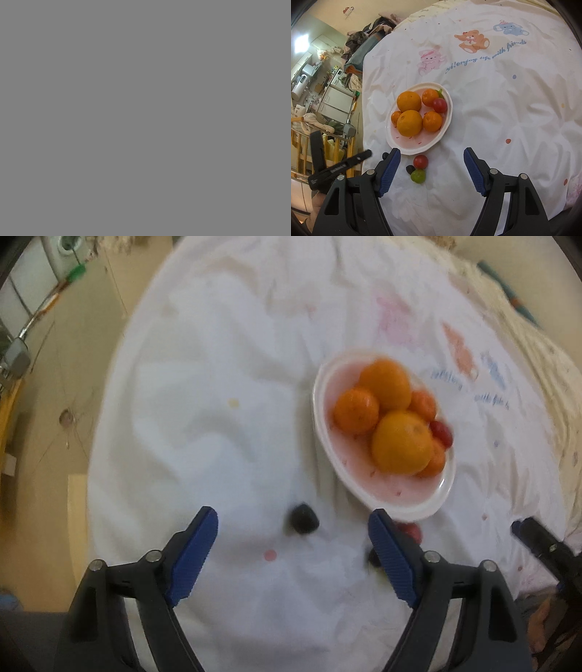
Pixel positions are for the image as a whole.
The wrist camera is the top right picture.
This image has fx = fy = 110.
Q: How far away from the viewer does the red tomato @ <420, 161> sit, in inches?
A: 8.6 in
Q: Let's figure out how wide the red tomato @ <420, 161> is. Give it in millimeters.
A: 32 mm
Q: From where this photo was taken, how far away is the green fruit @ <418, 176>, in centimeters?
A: 20.9 cm
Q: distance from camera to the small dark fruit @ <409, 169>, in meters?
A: 0.233 m
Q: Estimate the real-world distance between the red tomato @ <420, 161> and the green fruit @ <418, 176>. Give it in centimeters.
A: 3.2 cm
